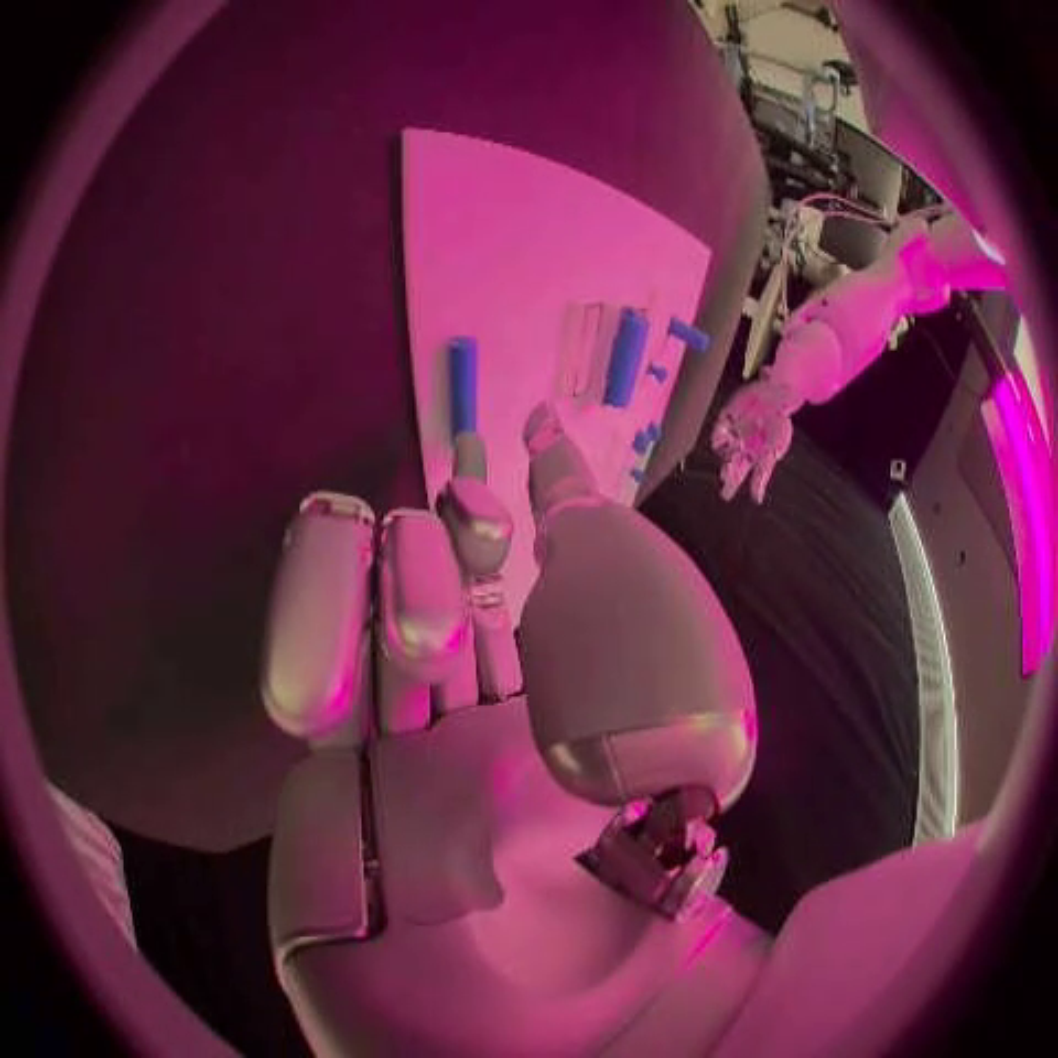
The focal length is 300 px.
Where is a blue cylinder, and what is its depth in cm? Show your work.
Pixel: (629, 340)
Opposite edges: (613, 403), (637, 314)
Span in pixels = √((637 - 613)² + (403 - 314)²) = 92 px
Actual span ≈ 6.0 cm
Distance from the camera = focal length · actual span / span in pixels = 300 · 6.0 / 92 = 19.6 cm
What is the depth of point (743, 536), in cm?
104.6
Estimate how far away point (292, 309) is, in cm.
7.7
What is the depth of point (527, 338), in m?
0.17
